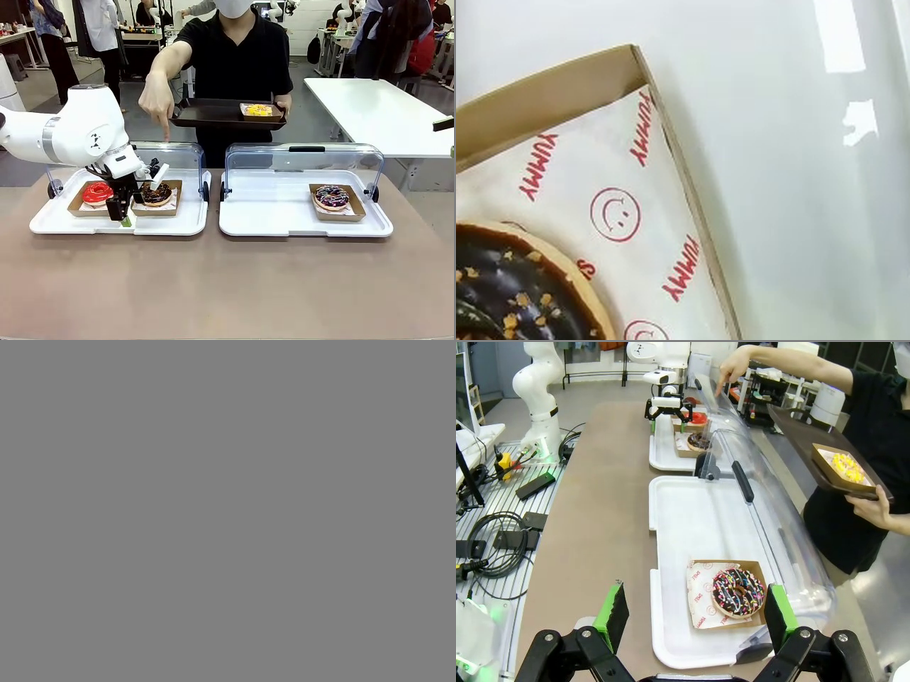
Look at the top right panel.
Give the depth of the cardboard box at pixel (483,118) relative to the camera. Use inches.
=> I'd say 6.4 inches.
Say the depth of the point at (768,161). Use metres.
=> About 0.161 metres.
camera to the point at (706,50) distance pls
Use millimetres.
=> The point at (706,50) sits about 161 millimetres away.
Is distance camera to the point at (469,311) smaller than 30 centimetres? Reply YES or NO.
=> YES
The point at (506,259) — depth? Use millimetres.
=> About 165 millimetres from the camera.
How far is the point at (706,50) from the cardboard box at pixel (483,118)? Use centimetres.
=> Roughly 7.3 centimetres in a straight line.
